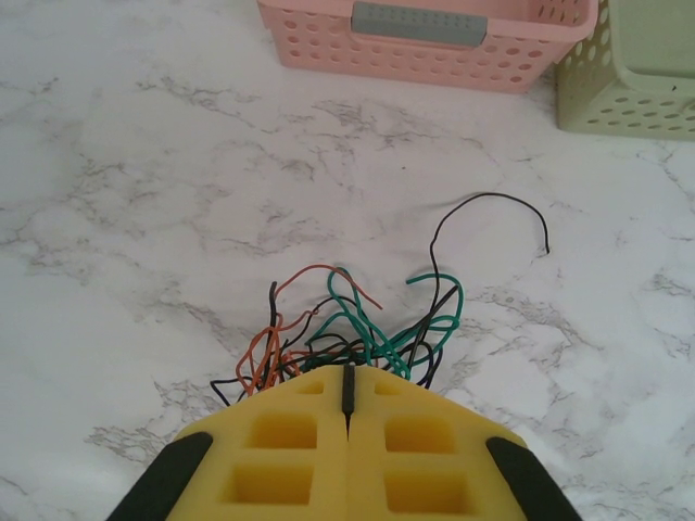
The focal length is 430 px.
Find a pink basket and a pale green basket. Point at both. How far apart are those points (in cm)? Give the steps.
Pink basket: at (529, 35), depth ≈ 24.6 cm
Pale green basket: at (626, 80), depth ≈ 23.9 cm
Offset in the image plane ≈ 6.0 cm
Depth offset = 24.6 − 23.9 = 0.7 cm
Straight-line distance = √(offset in the image plane² + depth offset²) = √(6.0² + 0.7²) = 6.0 cm
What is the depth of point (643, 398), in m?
0.288
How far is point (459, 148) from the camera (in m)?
0.320
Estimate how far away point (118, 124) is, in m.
0.323
